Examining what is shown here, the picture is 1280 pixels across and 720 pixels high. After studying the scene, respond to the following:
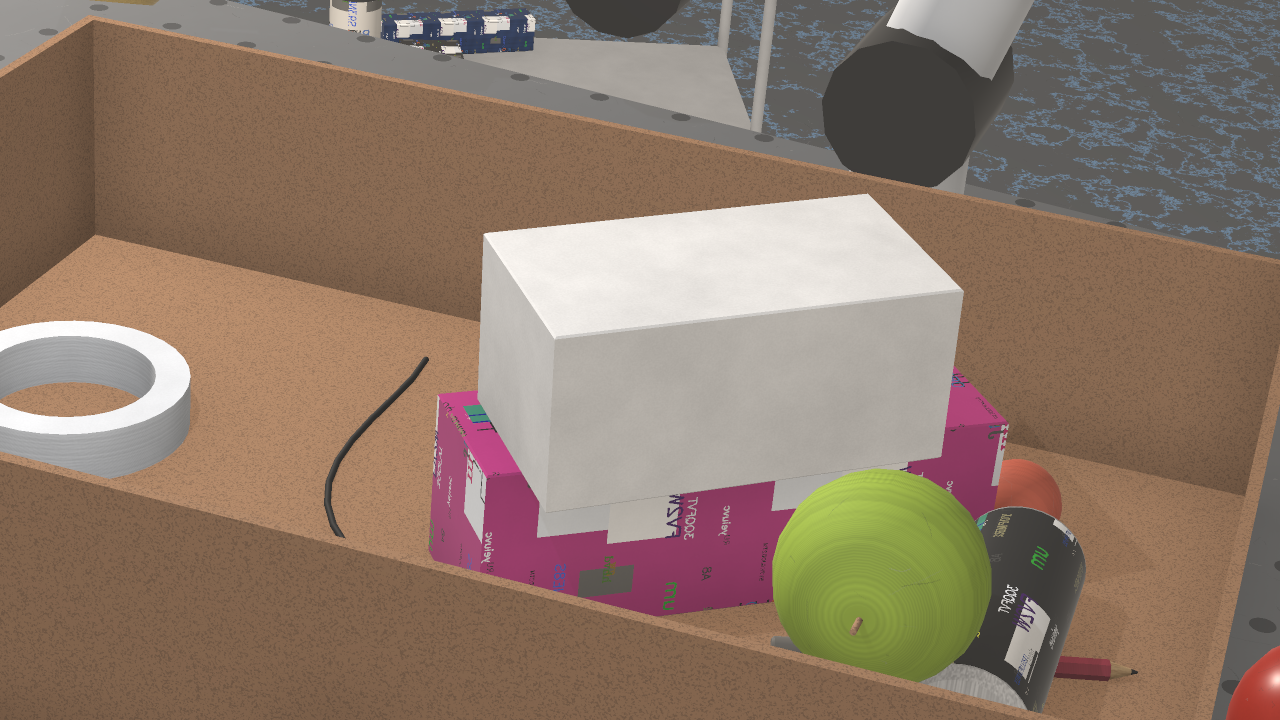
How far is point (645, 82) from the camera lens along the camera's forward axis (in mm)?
3142

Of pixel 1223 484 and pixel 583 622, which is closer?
pixel 583 622

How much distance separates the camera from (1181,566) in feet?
3.715

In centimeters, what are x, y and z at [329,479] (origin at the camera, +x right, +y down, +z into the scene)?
(-13.5, 5.2, 112.8)

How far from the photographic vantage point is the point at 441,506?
1.063 m

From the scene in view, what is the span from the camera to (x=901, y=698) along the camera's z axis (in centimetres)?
82.4

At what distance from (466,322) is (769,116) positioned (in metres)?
2.647

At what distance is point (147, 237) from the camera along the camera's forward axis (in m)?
1.321

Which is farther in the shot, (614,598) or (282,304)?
(282,304)

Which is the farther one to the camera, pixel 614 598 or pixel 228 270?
pixel 228 270

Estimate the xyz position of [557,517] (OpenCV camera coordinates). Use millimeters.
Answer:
(-32, 62, 1018)

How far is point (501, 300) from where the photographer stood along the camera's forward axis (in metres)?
1.002

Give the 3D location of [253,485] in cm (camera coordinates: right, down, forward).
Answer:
(-16.8, 5.4, 112.4)

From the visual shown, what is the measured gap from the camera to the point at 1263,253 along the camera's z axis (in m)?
3.599

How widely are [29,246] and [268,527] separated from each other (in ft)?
1.451

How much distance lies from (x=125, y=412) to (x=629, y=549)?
0.240 meters

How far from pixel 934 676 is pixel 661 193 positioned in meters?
0.344

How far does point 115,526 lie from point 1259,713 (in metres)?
0.417

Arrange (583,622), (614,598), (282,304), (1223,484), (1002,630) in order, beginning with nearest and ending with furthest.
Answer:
(583,622) < (1002,630) < (614,598) < (1223,484) < (282,304)

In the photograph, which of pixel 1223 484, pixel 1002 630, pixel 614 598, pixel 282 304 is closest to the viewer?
pixel 1002 630

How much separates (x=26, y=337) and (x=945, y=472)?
0.421 m

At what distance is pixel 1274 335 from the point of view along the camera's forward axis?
3.792ft

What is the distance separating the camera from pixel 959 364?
3.969 feet
